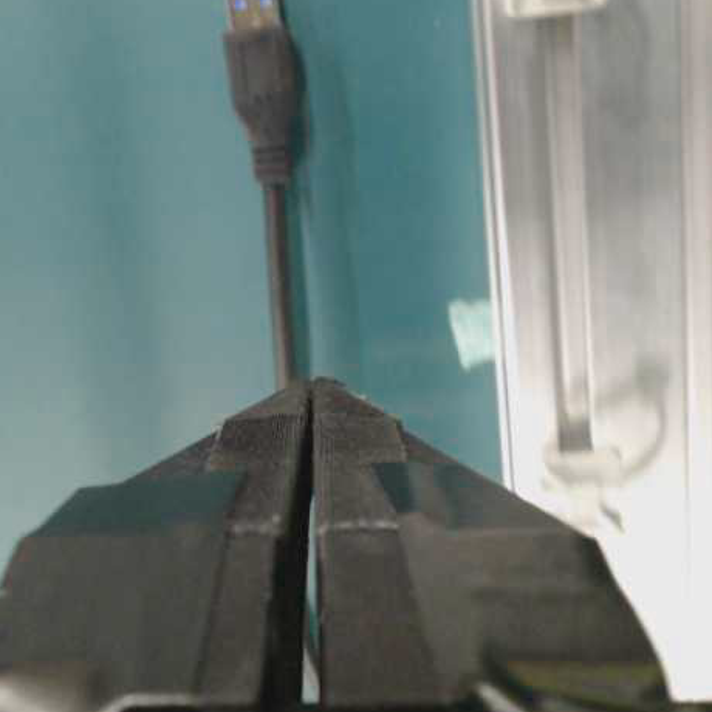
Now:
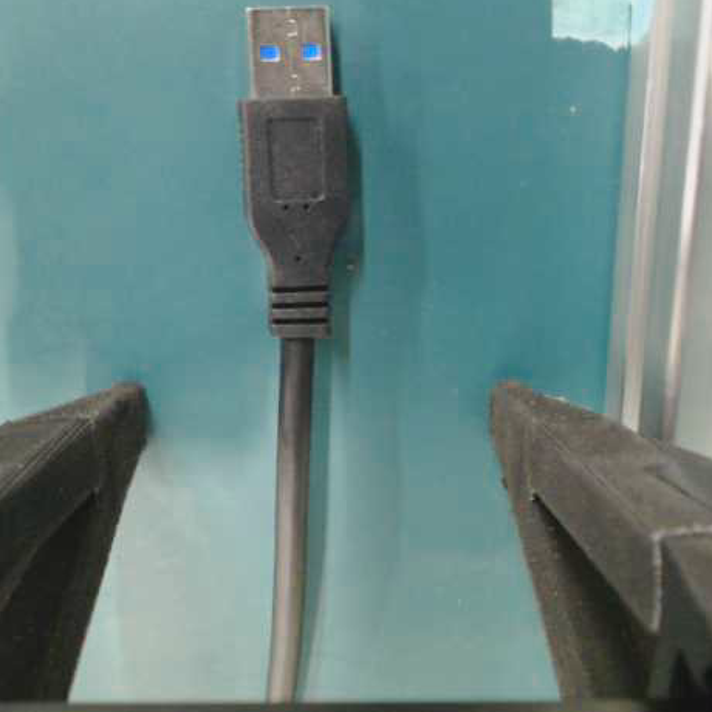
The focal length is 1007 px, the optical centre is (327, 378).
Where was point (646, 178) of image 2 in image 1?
[479, 56]
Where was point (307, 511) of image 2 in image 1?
[295, 310]
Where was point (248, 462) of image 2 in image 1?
[253, 279]
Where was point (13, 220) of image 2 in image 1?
[91, 128]
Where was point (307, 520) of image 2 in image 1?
[295, 316]
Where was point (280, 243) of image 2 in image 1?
[255, 120]
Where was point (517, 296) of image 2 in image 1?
[416, 148]
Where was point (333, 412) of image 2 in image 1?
[305, 239]
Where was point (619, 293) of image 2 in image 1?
[479, 137]
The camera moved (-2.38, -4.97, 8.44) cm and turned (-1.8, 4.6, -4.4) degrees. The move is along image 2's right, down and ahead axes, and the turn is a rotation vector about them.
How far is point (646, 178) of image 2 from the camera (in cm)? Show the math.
In image 1: (479, 56)
Lens distortion: small
Corrected for the turn = (479, 56) rotated by (1.8, -4.6, 4.4) degrees = (424, 34)
Parallax in x = 424 − 646 = -222 px
Pixels from centre = 424 − 327 = 97 px
Depth = (focal length × move right − pixels from centre × move ahead) ÷ parallax = (1007 × (-2.38) − 97 × 8.44) ÷ (-222) = (-2396.66 − 818.68) ÷ (-222) = -3215.34 ÷ (-222) = 14.5 cm
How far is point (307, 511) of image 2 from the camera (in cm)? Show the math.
In image 1: (295, 310)
Lens distortion: small
Corrected for the turn = (295, 310) rotated by (1.8, -4.6, 4.4) degrees = (220, 272)
Parallax in y = 272 − 511 = -239 px
Pixels from centre = 272 − 378 = -106 px
Depth = (focal length × move down − pixels from centre × move ahead) ÷ parallax = (1007 × (-4.97) − (-106) × 8.44) ÷ (-239) = (-5004.79 − (-894.64)) ÷ (-239) = -4110.15 ÷ (-239) = 17.2 cm
